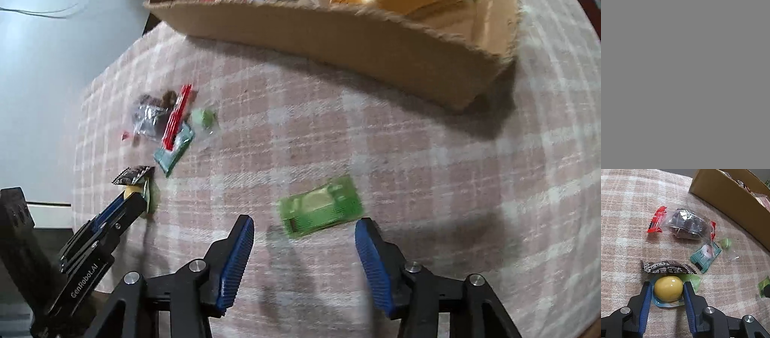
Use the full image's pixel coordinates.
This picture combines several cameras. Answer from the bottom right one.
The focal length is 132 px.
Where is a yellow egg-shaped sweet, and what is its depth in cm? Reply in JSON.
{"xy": [668, 288], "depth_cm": 11.0}
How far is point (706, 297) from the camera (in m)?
0.135
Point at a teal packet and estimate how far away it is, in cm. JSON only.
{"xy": [705, 256], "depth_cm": 15.2}
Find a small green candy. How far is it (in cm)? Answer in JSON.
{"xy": [726, 243], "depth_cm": 17.9}
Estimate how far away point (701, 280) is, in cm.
14.2
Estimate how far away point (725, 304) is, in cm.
13.7
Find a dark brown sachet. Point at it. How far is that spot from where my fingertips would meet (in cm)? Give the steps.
Where the fingertips would meet: pixel (667, 285), depth ≈ 13.1 cm
Dark brown sachet: pixel (668, 268), depth ≈ 11.4 cm
Ahead = object depth - fingertip depth = 11.4 - 13.1 = -1.7 cm
Right of the fingertips ≈ 0.1 cm
Down from the fingertips ≈ -2.0 cm
Total distance = √(ahead² + right² + down²) = √((-1.7)² + 0.1² + (-2.0)²) = 2.6 cm
